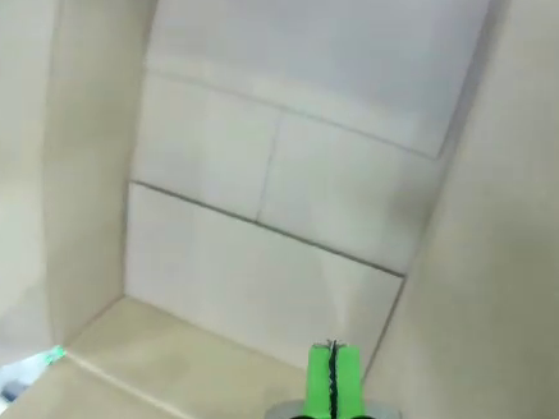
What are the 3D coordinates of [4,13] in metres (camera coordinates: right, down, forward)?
(-0.165, -0.121, 0.228)

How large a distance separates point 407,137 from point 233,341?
0.241 meters

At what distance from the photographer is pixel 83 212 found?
35.0 centimetres

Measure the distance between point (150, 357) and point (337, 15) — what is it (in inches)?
12.26

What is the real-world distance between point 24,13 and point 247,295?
0.920 feet

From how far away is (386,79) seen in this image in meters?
0.300

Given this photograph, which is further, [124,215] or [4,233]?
[124,215]

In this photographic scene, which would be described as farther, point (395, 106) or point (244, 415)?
point (244, 415)

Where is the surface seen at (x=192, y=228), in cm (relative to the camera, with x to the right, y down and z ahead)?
(-7.4, 1.5, 39.2)

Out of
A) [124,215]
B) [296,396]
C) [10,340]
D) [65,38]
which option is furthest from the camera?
[124,215]

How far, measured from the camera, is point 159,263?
16.45 inches

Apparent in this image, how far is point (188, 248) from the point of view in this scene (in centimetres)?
40.0

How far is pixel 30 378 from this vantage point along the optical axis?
2.064 ft

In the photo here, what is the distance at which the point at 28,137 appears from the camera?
277 mm

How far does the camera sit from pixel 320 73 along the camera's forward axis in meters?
0.315

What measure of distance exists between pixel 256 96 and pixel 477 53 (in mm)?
159

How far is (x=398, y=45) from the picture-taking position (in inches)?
11.42

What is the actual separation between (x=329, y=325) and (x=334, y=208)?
3.96 inches

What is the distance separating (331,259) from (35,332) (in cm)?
24.9

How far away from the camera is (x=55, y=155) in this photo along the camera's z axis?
300 mm

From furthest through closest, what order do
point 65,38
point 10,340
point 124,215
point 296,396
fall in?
1. point 124,215
2. point 296,396
3. point 10,340
4. point 65,38

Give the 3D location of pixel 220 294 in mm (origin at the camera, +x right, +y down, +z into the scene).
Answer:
(-52, 74, 402)

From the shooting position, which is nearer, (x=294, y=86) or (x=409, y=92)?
(x=409, y=92)
